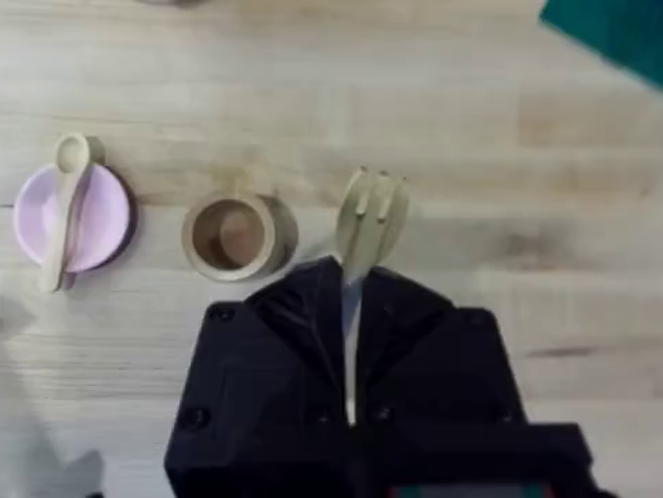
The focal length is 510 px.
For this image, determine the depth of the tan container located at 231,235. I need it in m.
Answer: 0.341 m.
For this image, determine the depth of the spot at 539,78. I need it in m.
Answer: 0.373 m.
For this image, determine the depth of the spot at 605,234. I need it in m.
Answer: 0.369 m.
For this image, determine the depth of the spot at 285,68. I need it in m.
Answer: 0.372 m.
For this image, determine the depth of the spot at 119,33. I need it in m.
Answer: 0.372 m.
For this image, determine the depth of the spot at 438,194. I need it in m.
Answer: 0.369 m.
